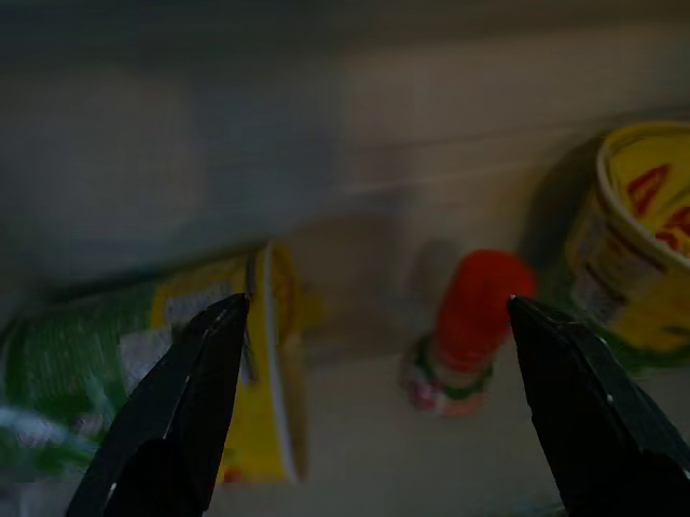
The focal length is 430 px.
Question: Point (590,292) vs point (629,406), which is nearer the lens?
[A] point (590,292)
[B] point (629,406)
Answer: [B]

Question: From the camera's point of view, is point (649,223) or point (671,455) farther away?
[A] point (649,223)
[B] point (671,455)
Answer: [A]

Question: What's the z-distance of point (619,185) from the camera?
[A] 118 mm
[B] 181 mm
Answer: [B]

Question: Estimate how far from the lens point (631,151) is.
[A] 73 mm
[B] 116 mm
[C] 184 mm
Answer: [C]

Question: Tell me the distance from the viewpoint to point (221,432).
[A] 137 mm
[B] 82 mm
Answer: [B]

Question: need distance point (631,151) to point (649,223)
[A] 101 mm
[B] 57 mm
[C] 32 mm
[D] 179 mm
Answer: [C]

